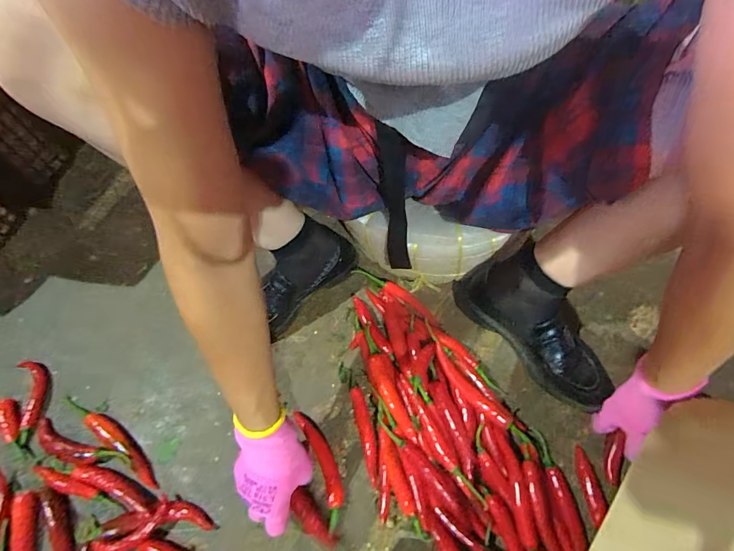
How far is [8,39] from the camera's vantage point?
26.7 centimetres

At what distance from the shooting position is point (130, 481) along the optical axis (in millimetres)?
528

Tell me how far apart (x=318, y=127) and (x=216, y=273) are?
0.179m

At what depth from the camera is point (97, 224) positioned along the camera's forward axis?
754 mm

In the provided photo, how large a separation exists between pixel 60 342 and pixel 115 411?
0.575 feet

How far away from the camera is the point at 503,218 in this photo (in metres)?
0.435

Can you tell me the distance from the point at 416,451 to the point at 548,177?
356mm

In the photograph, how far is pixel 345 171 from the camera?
1.362ft

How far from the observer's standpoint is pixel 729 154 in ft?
0.731

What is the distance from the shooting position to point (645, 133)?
0.300m

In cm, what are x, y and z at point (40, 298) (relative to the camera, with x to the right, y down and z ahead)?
(-57.7, 4.1, 67.9)

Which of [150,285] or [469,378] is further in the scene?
[150,285]

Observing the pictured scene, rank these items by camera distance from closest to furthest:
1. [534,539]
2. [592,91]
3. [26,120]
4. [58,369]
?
[592,91] → [534,539] → [58,369] → [26,120]

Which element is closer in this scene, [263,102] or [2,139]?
[263,102]

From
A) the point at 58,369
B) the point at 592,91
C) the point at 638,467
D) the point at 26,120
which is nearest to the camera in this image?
the point at 592,91

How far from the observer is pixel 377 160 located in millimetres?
464

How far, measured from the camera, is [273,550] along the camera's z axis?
486mm

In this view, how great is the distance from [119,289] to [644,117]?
2.501ft

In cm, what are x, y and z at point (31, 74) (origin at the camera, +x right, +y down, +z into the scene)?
(-24.2, -14.5, 27.7)

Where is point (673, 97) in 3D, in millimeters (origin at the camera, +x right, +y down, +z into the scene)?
(226, -131, 283)

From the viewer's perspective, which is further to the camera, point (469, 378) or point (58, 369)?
point (58, 369)

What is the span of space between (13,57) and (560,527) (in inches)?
27.32

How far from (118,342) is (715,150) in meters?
0.762
